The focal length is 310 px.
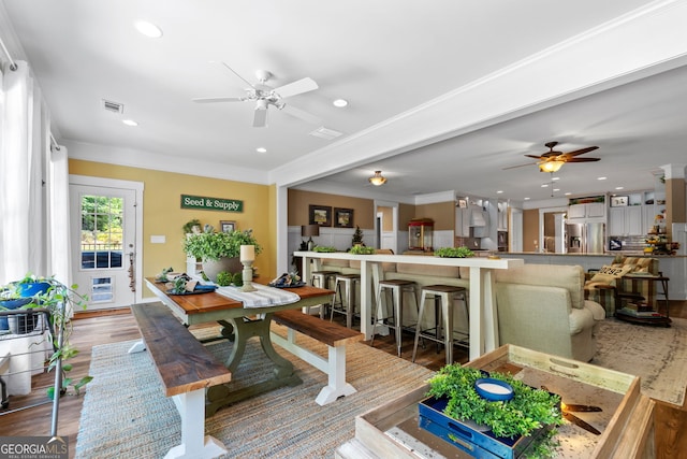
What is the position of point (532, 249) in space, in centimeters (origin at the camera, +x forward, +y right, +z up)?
(1126, 696, -75)

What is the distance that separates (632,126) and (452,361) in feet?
12.3

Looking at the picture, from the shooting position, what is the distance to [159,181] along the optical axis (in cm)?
543

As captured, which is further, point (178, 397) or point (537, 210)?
point (537, 210)

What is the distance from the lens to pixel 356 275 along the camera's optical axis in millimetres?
4191

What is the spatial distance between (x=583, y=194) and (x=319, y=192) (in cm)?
784

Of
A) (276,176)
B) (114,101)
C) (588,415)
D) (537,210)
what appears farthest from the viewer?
(537,210)

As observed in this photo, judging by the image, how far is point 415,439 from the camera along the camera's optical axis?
0.84m

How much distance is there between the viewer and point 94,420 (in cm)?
200

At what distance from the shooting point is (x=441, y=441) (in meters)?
0.84

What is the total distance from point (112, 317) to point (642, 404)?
584 centimetres

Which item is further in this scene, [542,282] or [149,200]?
[149,200]

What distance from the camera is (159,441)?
180 cm

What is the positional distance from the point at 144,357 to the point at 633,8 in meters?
4.88

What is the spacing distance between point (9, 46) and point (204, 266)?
6.97 ft

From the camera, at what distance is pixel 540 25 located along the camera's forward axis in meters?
2.17

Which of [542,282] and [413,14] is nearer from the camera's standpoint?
[413,14]

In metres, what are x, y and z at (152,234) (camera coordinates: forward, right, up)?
(5.34, -3.32, -0.09)

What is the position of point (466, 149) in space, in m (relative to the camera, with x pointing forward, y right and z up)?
(4.86, 1.95, 1.26)

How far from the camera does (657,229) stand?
617 centimetres

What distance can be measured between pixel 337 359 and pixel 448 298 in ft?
4.02

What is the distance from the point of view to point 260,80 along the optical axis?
2869mm

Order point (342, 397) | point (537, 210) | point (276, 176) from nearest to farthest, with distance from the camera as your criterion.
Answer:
1. point (342, 397)
2. point (276, 176)
3. point (537, 210)
